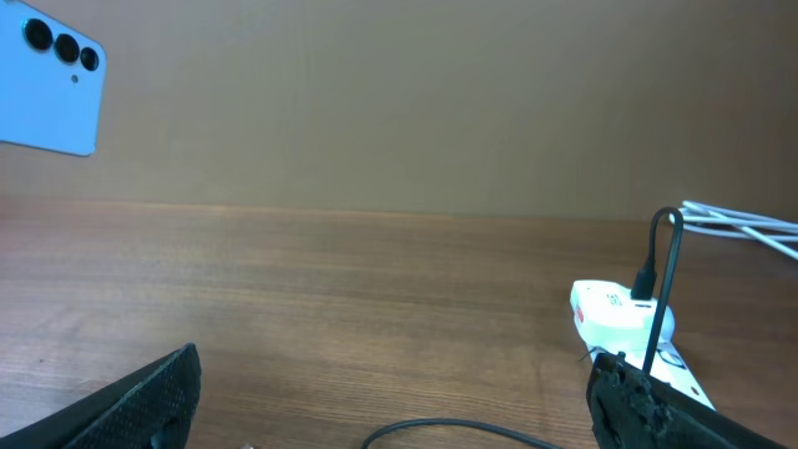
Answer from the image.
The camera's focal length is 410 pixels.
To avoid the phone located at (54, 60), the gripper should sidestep right.
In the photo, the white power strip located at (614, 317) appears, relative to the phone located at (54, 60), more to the right.
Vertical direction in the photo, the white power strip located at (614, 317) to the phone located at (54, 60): up.
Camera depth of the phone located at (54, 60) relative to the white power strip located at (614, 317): closer.
